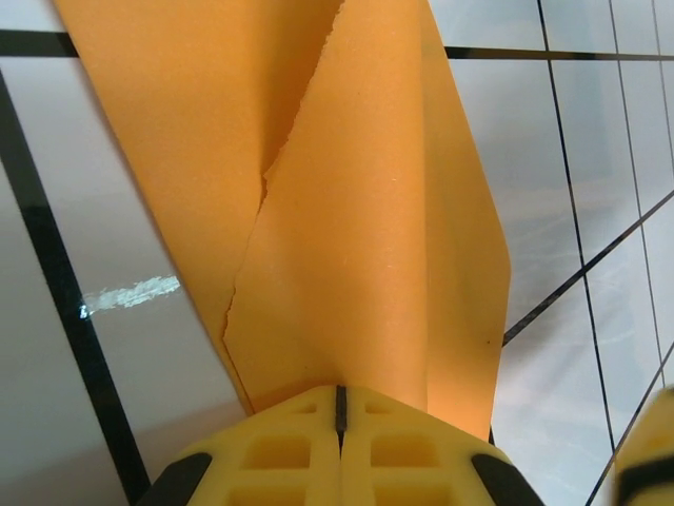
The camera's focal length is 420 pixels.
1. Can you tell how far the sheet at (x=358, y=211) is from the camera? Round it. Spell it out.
nine centimetres
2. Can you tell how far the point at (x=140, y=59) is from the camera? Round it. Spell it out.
seven centimetres
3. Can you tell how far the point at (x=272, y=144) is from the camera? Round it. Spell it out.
nine centimetres
